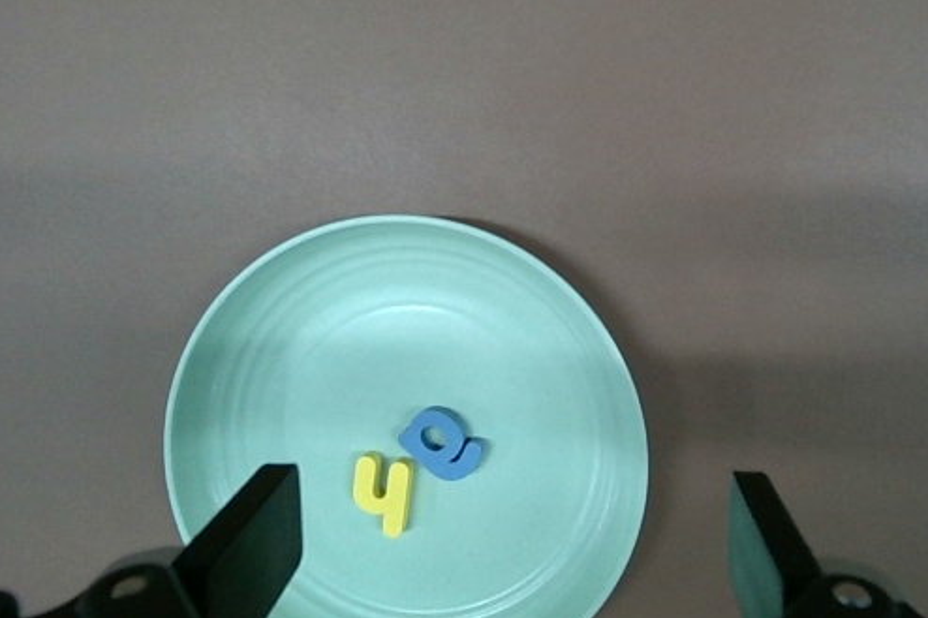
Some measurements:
Q1. Do you know how wide the blue a-like letter is in mm?
A1. In reality, the blue a-like letter is 24mm wide.

Q2. From the image, estimate how long the blue a-like letter really is. Use mm.
A2. The length of the blue a-like letter is about 34mm.

